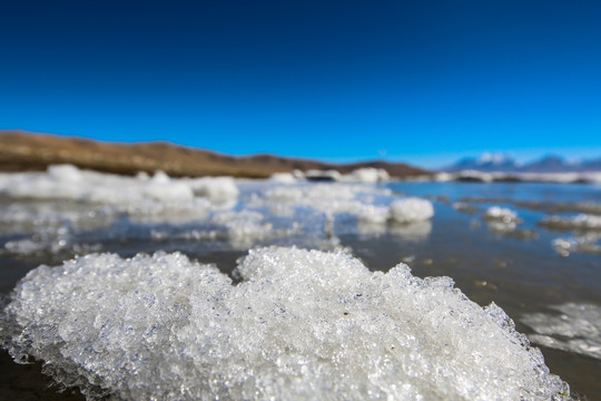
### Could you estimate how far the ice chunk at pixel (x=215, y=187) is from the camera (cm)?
241.3 cm

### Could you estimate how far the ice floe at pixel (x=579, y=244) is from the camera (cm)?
115.8 cm

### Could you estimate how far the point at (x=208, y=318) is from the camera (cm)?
59.9 cm

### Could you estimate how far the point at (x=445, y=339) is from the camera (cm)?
58.9 cm

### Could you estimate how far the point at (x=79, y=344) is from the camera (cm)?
59.7 cm

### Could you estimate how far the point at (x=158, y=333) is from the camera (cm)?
59.3 cm

